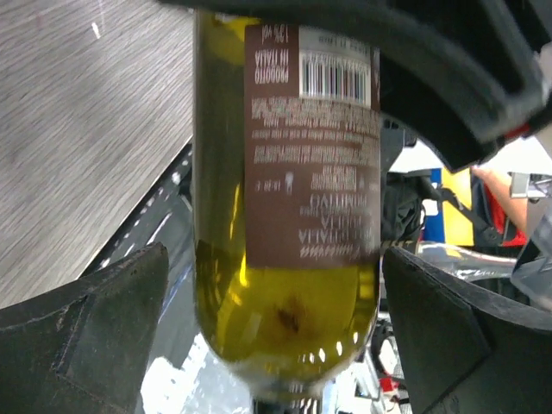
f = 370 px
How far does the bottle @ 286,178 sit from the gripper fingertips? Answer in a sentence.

The Euclidean distance from the gripper fingertips to the bottle @ 286,178 is 4.5 centimetres.

